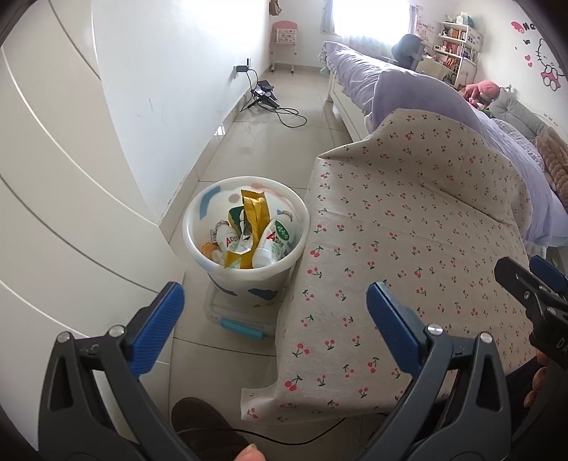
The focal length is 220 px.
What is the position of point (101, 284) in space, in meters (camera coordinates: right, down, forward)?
(-0.245, 0.087, 0.227)

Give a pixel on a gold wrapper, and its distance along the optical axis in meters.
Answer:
[250, 227], 0.312 meters

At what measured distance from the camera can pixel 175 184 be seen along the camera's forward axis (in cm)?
67.1

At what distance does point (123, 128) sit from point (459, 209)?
0.75 metres

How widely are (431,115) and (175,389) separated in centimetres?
80.2

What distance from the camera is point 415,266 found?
0.839ft

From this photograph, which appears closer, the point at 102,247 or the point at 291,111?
the point at 102,247

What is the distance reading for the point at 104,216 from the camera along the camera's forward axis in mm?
241

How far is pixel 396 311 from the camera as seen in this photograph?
76 millimetres

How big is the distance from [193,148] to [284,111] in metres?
0.84

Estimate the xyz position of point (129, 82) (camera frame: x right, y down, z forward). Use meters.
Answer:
(-0.331, -0.320, 0.336)

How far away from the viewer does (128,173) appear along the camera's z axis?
0.976 feet

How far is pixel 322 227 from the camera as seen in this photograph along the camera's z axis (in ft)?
0.95

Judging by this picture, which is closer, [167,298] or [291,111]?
[167,298]

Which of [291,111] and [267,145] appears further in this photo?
[291,111]

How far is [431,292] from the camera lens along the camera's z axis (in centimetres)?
22.9

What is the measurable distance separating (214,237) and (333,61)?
1.32 m

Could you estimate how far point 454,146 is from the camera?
286mm
